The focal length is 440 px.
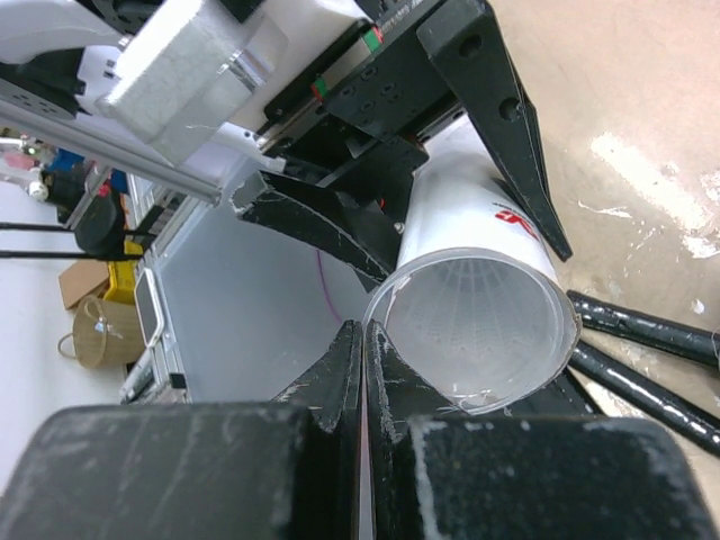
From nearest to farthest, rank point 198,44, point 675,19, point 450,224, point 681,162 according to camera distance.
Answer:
1. point 198,44
2. point 450,224
3. point 681,162
4. point 675,19

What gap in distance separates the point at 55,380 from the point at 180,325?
2122mm

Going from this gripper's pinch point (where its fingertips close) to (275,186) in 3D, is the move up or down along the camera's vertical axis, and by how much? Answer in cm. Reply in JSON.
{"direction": "up", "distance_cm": 5.3}

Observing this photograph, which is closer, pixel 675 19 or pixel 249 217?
pixel 249 217

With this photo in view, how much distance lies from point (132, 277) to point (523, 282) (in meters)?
2.738

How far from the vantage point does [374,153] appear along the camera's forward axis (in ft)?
0.663

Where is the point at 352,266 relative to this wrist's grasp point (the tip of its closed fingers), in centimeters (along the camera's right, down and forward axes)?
(-0.6, -2.3, 5.9)

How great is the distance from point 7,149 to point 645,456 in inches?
64.75

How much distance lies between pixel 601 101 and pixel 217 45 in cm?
41.9

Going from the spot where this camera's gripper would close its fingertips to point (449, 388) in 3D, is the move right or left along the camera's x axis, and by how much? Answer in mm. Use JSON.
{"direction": "right", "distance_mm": 32}

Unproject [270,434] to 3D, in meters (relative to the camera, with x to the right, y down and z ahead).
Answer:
(-0.007, 0.012, 0.032)

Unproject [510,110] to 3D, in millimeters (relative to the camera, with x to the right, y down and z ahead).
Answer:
(52, -61, 162)

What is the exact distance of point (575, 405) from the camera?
37.4cm

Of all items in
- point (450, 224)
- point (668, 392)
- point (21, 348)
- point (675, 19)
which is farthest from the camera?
point (21, 348)

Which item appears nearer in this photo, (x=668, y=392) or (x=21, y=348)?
(x=668, y=392)

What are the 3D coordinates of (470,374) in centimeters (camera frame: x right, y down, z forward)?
(4.0, 3.8, 17.2)

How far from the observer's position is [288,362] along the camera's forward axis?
59.8 centimetres

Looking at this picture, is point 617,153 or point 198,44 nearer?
point 198,44

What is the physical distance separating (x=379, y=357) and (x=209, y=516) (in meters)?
0.079

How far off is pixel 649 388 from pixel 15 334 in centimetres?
292.7

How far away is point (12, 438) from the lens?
2.093 metres

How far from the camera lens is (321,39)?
145mm

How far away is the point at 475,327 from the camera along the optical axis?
0.174 m

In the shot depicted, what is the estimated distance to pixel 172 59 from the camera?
104mm

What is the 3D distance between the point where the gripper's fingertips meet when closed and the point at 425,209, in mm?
65

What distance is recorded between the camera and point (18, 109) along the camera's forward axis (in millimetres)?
519

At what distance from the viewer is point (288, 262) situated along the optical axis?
640 mm
